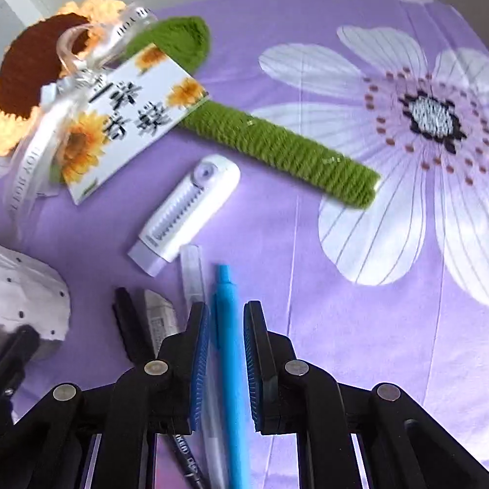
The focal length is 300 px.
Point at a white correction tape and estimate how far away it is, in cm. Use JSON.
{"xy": [187, 206], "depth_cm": 16.4}
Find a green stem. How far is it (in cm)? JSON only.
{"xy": [279, 147], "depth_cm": 15.5}
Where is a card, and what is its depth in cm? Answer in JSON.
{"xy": [133, 118], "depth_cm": 18.0}
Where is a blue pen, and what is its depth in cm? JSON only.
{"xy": [231, 367], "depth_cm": 13.2}
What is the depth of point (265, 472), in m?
0.114
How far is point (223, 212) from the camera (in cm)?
17.2
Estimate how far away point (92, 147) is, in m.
0.182
